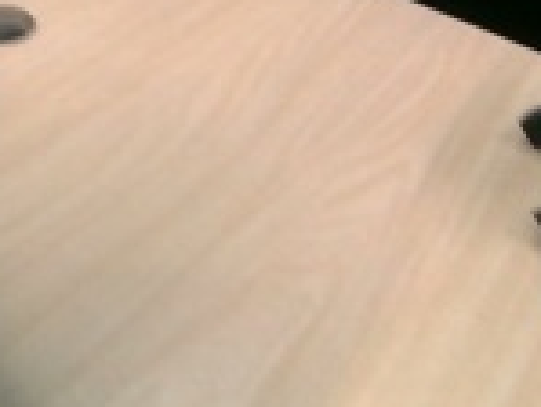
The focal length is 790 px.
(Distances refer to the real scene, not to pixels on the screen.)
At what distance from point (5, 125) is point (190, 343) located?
6.92 inches

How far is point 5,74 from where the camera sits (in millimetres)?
470

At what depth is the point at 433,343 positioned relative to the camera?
0.380 meters

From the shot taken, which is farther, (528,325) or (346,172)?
(346,172)

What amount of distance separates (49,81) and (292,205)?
0.559 ft

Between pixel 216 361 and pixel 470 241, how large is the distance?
0.162 m

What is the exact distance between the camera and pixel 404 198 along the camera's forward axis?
0.451 m

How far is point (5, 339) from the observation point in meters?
0.336

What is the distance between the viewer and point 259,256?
398mm

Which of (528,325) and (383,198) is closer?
(528,325)

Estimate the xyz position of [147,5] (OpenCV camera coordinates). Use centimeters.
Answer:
(-9.0, -14.4, 55.7)

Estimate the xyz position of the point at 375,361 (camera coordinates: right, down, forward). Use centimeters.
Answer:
(4.5, 6.9, 36.6)

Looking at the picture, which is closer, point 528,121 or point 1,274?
point 1,274

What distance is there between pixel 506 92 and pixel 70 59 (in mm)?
292

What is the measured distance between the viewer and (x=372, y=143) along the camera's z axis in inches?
19.01

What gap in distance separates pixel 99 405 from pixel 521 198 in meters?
0.270

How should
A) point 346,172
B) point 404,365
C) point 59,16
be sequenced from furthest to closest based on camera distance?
point 59,16
point 346,172
point 404,365

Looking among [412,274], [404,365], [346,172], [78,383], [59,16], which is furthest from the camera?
[59,16]

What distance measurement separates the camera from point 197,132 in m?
0.461

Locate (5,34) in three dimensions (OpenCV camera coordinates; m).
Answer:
(-0.176, -0.112, 0.500)

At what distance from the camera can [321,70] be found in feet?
1.741

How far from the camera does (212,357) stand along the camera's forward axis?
0.350 m

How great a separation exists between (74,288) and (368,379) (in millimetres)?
137
